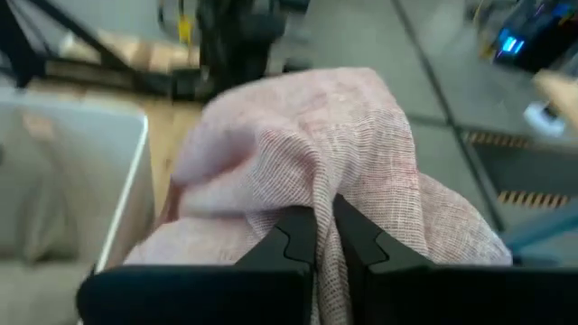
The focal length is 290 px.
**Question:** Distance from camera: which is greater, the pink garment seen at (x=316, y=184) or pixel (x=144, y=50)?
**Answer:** Pixel (x=144, y=50) is the more distant one.

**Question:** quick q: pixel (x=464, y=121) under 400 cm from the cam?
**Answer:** yes

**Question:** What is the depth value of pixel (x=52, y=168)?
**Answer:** The depth is 31.8 cm.

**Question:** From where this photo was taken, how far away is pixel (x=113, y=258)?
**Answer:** Estimated at 23.4 cm.

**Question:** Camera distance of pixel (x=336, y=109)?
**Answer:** Its depth is about 12.7 cm.

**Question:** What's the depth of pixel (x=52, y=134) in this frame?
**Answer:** Pixel (x=52, y=134) sits about 31.0 cm away.

